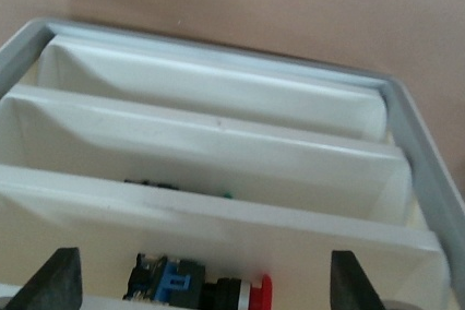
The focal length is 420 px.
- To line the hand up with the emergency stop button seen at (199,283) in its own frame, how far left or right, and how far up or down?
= left: 8 millimetres / down: 35 millimetres
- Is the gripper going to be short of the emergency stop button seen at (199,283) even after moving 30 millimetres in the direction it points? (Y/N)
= Y
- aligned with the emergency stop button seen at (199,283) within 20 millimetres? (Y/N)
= N
